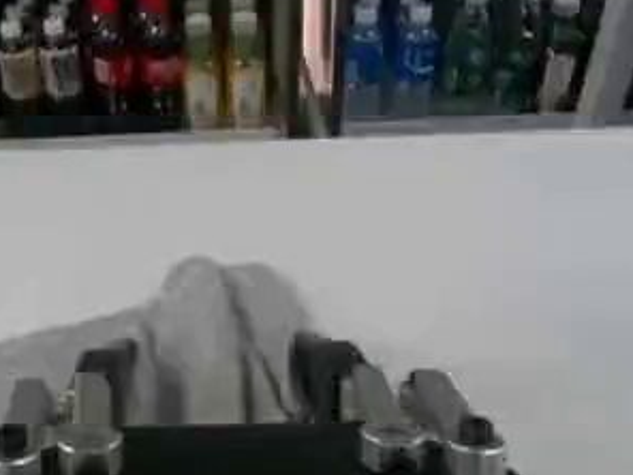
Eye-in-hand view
### Camera-to-point (379, 11) range?
Somewhere near 108.2cm.

### Which is at a greater distance from the camera, point (41, 56) or point (315, 206)?
It's point (41, 56).

### Point (315, 206) is how far from point (18, 189)?
roughly 13.2cm

### the depth at point (90, 3)?
About 101.4cm from the camera.

### Is point (236, 114) more distant from the camera than 80cm? (Y/N)
Y

